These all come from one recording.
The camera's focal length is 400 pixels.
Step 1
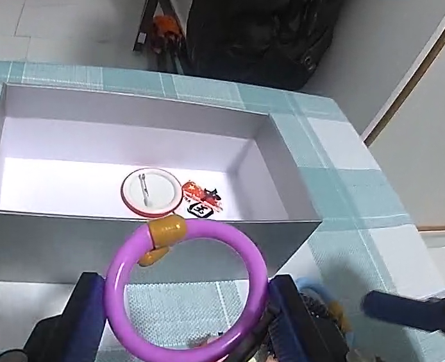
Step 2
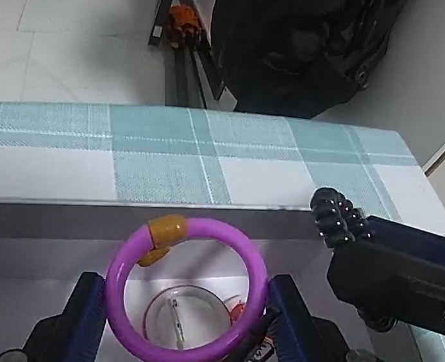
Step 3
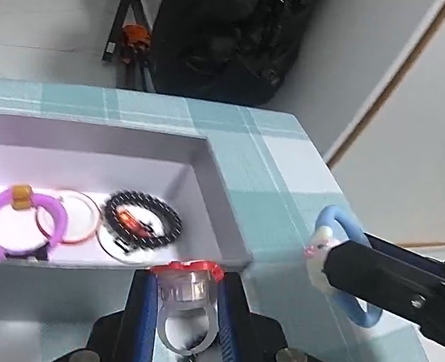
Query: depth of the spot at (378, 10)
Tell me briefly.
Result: It's 44.3 centimetres away.
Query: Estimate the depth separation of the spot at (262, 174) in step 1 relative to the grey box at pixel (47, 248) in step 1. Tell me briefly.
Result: The spot at (262, 174) in step 1 is 10.6 centimetres farther back.
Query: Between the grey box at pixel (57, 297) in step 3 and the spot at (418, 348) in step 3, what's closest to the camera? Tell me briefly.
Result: It's the grey box at pixel (57, 297) in step 3.
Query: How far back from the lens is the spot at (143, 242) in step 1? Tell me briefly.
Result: It's roughly 11.8 centimetres from the lens.
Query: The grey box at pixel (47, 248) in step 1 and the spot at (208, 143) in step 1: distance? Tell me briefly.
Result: That's roughly 14.5 centimetres.
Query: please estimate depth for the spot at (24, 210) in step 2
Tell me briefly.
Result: The depth is 12.6 centimetres.
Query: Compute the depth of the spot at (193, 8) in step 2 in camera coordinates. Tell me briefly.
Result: 114.8 centimetres.
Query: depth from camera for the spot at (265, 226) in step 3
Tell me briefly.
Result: Roughly 31.2 centimetres from the viewpoint.
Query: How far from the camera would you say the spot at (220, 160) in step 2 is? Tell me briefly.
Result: Its depth is about 26.3 centimetres.
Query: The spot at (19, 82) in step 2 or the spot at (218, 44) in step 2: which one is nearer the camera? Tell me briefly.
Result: Closer: the spot at (218, 44) in step 2
